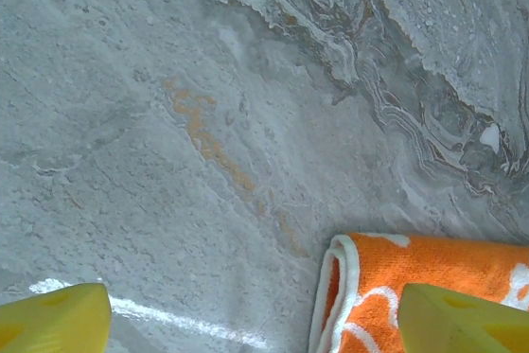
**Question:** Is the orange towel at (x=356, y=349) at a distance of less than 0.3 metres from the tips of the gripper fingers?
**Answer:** yes

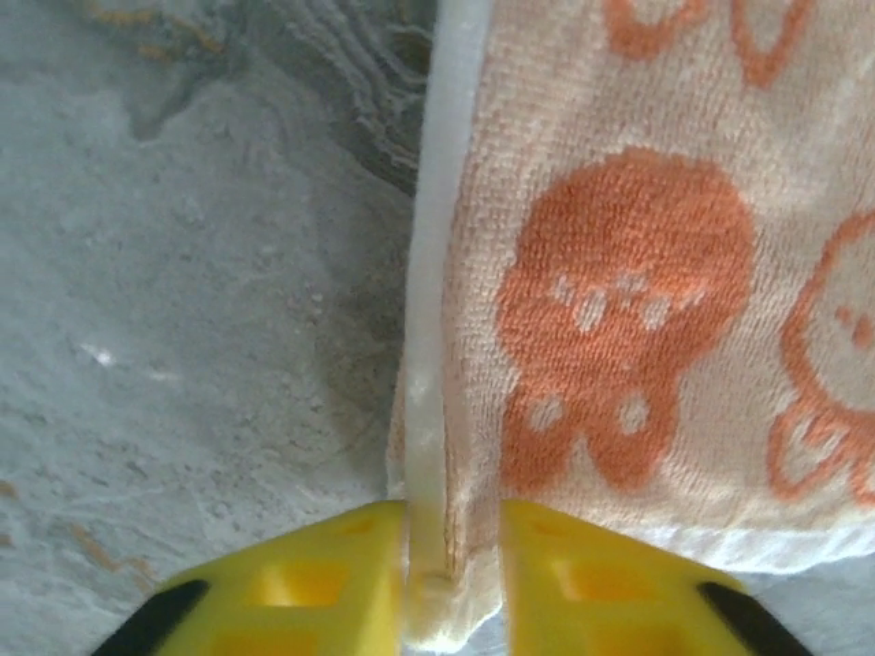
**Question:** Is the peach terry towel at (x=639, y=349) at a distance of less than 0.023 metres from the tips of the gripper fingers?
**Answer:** no

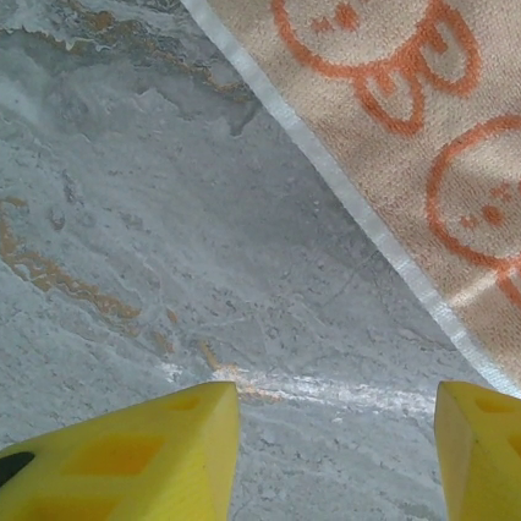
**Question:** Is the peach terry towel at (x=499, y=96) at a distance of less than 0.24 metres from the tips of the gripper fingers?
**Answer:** yes

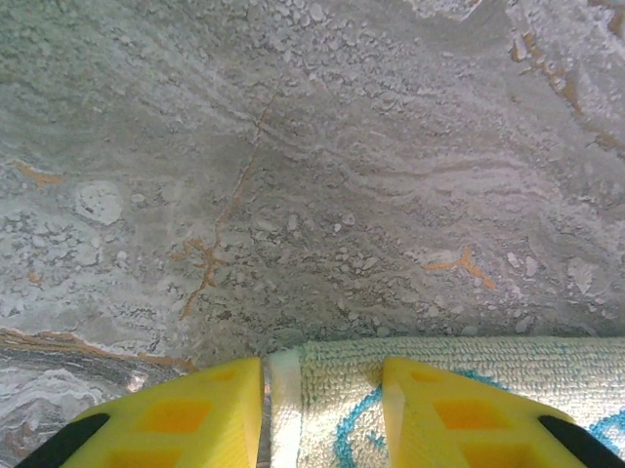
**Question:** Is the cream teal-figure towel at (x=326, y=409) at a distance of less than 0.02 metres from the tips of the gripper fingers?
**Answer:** yes

